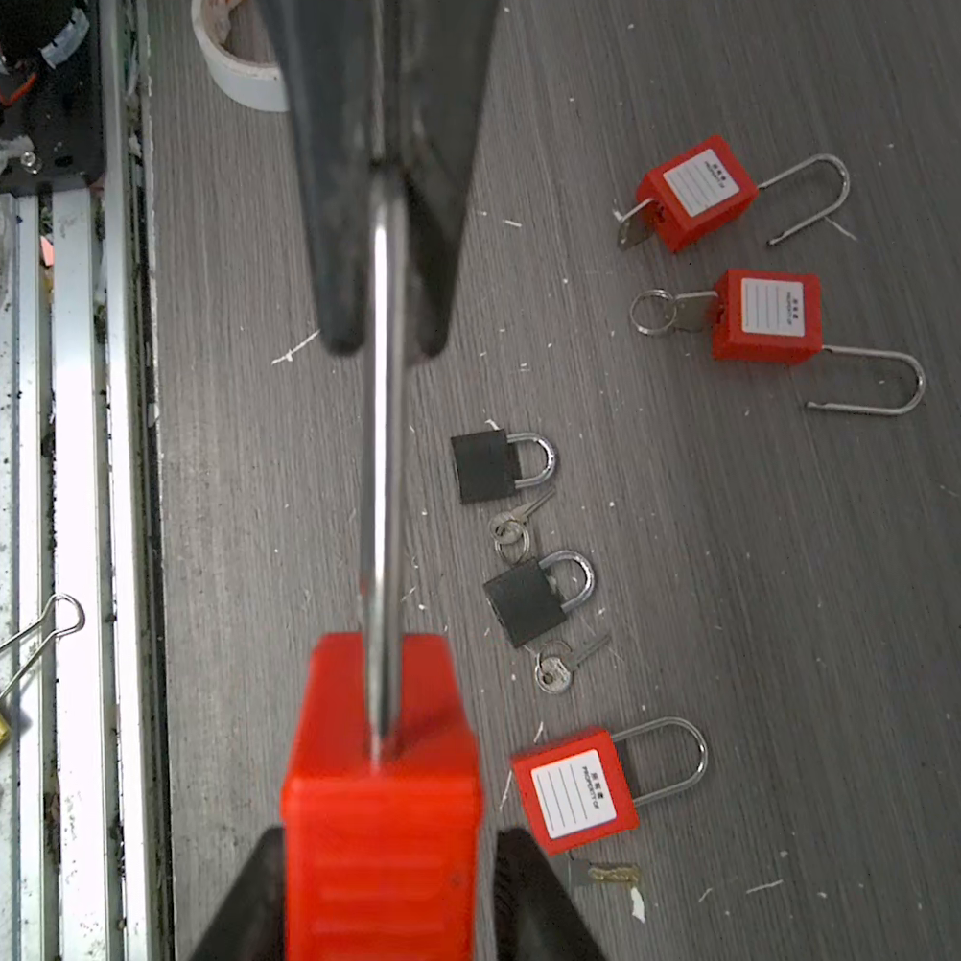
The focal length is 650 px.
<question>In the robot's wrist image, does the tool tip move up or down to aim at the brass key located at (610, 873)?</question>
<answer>down</answer>
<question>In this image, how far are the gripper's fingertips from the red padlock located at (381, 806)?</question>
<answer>around 3.5 cm</answer>
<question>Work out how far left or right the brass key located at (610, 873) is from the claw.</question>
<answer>9.8 cm to the right</answer>
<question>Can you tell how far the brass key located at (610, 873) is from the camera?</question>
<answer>around 29.1 cm</answer>
